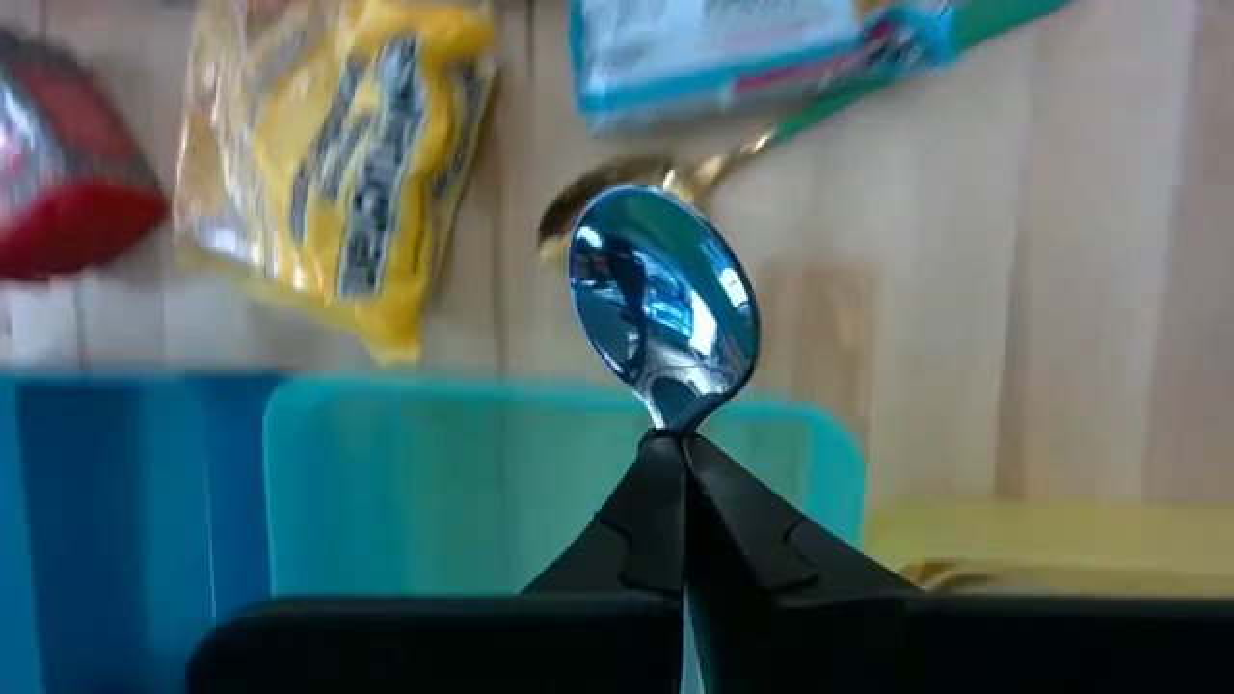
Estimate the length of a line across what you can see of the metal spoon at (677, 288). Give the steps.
True span ≈ 3.0 cm
Endpoints: (596, 350), (730, 250)
Span in the image = √((730 − 596)² + (350 − 250)²) = 167 px
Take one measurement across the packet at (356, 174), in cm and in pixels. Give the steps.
True span ≈ 10.4 cm
Endpoints: (183, 149), (461, 189)
Span in the image = √((461 − 183)² + (189 − 149)²) = 281 px
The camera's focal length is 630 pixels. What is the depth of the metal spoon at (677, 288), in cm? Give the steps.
Depth = focal length × true span ÷ span in the image = 630 × 3.0 ÷ 167 = 11.3 cm
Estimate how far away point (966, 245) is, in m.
0.217
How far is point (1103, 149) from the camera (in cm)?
20.6
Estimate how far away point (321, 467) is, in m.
0.272
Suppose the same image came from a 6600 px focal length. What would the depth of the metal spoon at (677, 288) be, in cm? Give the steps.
Depth = focal length × true span ÷ span in the image = 6600 × 3.0 ÷ 167 = 118.6 cm
